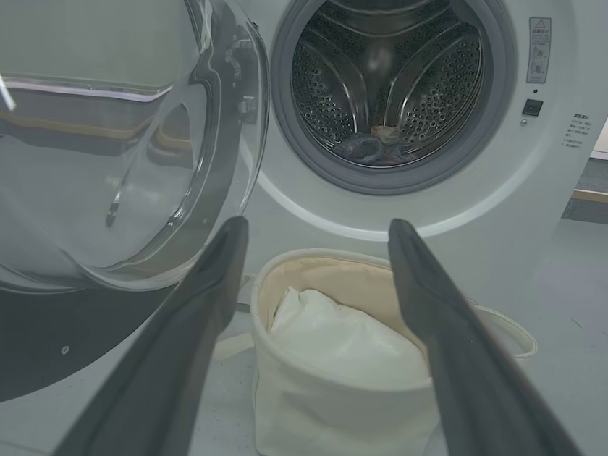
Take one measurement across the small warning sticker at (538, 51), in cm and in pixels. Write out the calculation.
Physical size ≈ 8.2 cm
Opposite edges: (537, 82), (541, 17)
Size in the image = √((541 − 537)² + (82 − 17)²) = 65 px
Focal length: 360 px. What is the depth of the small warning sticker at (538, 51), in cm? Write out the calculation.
Distance = focal length × physical size / size in the image = 360 × 8.2 / 65 = 45.4 cm
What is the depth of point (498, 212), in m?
0.558
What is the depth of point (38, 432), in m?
0.503
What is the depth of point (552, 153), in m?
0.504
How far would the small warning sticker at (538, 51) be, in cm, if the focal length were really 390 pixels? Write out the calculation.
Distance = focal length × physical size / size in the image = 390 × 8.2 / 65 = 49.2 cm
